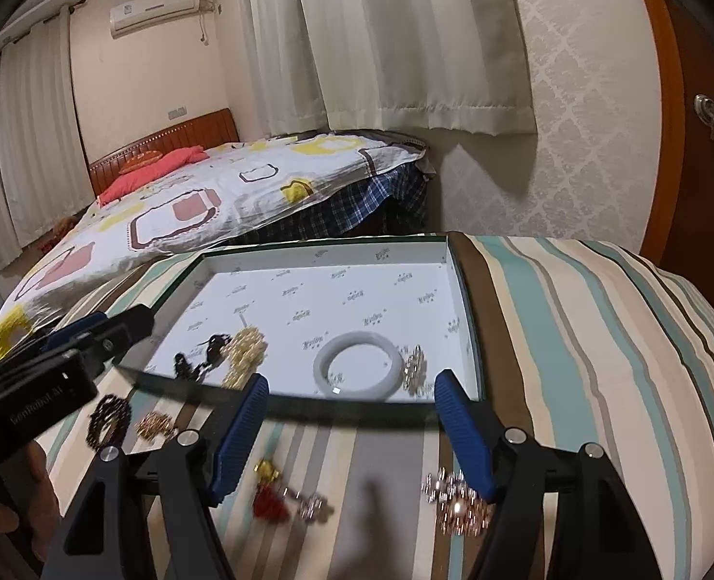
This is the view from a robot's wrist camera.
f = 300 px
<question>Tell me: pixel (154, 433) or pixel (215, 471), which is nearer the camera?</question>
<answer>Pretty sure it's pixel (215, 471).</answer>
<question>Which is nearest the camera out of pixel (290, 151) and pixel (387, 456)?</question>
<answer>Pixel (387, 456) is the nearer one.</answer>
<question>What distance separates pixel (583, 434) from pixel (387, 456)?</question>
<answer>Approximately 5.6 inches.</answer>
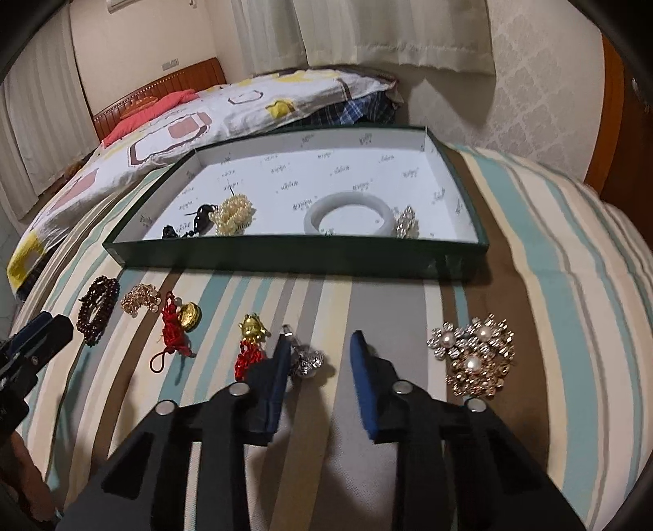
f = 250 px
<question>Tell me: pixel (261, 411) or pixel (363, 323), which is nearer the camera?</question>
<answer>Pretty sure it's pixel (261, 411).</answer>
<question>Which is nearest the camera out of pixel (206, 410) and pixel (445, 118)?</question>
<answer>Pixel (206, 410) is the nearer one.</answer>
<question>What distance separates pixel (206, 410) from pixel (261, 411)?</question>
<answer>Approximately 0.7 inches.</answer>
